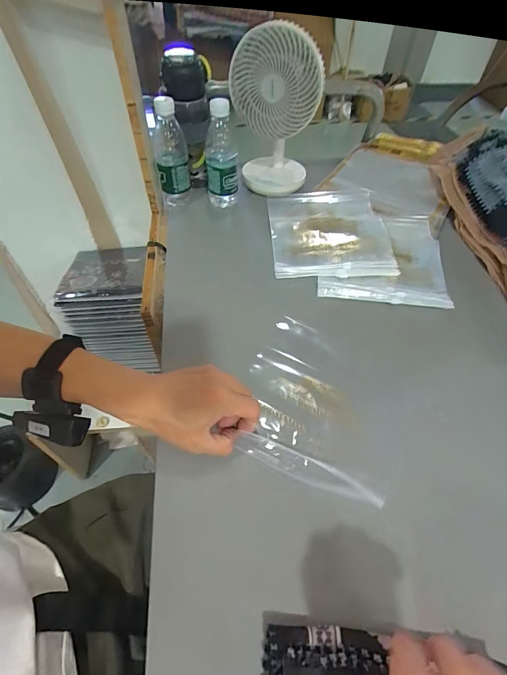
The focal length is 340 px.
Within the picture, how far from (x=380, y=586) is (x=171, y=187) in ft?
2.221

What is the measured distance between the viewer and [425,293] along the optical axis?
1.676 feet

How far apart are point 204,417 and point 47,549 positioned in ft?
0.876

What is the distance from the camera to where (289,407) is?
1.352 feet

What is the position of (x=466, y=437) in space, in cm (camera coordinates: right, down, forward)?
(24.5, 11.5, 38.8)

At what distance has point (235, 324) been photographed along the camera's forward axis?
52.6 cm

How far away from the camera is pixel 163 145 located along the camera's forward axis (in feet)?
1.977

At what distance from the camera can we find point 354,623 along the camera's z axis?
0.934 feet

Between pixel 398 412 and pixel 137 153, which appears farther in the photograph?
pixel 137 153

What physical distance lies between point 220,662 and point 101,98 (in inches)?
30.77

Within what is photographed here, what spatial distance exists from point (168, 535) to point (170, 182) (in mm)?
589

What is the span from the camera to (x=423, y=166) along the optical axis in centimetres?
73.4

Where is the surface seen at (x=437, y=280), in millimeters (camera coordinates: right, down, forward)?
(290, -89, 530)

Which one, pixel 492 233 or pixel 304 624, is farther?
pixel 492 233

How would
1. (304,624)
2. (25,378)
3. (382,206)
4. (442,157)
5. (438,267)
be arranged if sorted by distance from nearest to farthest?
1. (304,624)
2. (25,378)
3. (438,267)
4. (382,206)
5. (442,157)

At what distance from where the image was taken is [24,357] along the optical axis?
1.103 feet

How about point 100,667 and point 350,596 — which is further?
point 100,667

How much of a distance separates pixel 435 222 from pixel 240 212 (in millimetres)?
366

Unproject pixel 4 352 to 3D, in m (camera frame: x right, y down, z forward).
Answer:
(-0.248, 0.015, 0.335)

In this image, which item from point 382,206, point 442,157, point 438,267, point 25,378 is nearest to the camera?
point 25,378

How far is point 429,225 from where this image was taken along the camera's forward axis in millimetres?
620

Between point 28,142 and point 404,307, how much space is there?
0.684m

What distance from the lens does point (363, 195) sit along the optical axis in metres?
0.654
